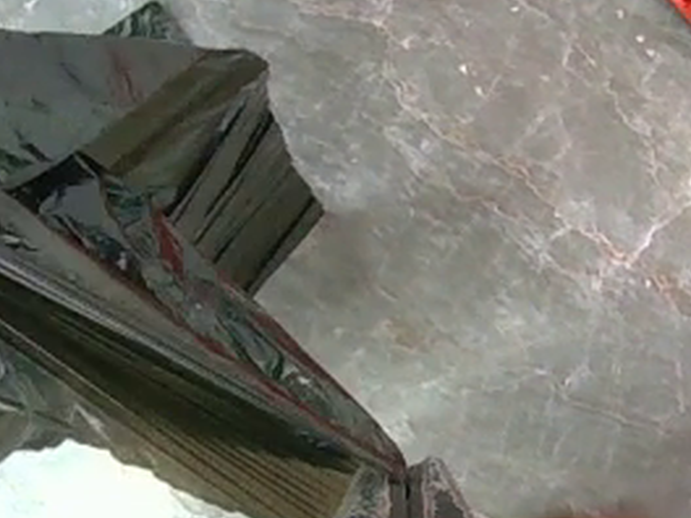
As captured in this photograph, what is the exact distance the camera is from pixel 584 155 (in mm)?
434

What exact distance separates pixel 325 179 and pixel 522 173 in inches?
3.24

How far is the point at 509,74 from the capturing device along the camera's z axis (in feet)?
1.412

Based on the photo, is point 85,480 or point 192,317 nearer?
point 192,317

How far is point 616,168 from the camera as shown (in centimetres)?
43.6

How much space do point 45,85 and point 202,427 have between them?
60mm

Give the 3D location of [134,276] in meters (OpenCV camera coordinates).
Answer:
(-0.029, 0.003, 0.146)

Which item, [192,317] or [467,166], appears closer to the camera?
[192,317]

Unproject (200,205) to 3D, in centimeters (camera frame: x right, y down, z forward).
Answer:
(-2.7, -1.0, 19.9)

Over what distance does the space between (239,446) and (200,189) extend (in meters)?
0.065

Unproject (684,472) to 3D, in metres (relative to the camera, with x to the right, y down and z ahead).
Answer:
(0.151, 0.095, 0.441)

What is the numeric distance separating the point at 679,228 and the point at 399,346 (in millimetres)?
132

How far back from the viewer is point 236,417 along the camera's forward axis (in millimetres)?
143

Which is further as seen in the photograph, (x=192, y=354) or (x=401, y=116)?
(x=401, y=116)

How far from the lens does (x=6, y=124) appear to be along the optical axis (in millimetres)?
156

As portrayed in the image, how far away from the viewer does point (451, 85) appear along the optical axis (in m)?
0.428

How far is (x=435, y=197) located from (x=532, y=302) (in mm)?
61

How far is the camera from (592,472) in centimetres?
43.7

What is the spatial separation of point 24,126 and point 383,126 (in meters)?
0.279

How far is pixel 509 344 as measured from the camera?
433mm

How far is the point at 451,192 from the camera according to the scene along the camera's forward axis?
1.407 feet
